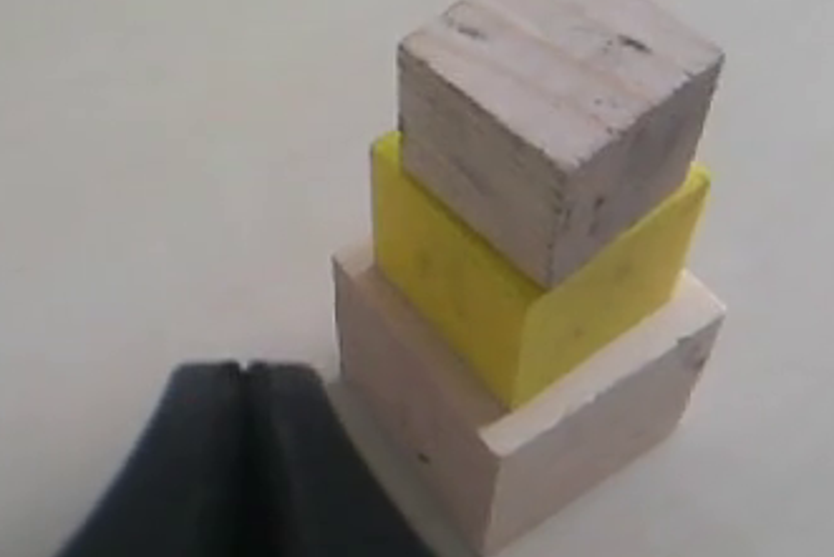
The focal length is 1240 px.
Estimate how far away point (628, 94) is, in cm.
26.0
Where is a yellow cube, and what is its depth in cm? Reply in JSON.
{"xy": [517, 333], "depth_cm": 30.1}
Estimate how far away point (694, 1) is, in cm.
52.3
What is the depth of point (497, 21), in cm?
27.6
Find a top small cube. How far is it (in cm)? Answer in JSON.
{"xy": [553, 94], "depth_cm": 26.2}
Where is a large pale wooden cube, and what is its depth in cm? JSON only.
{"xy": [502, 470], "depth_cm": 33.3}
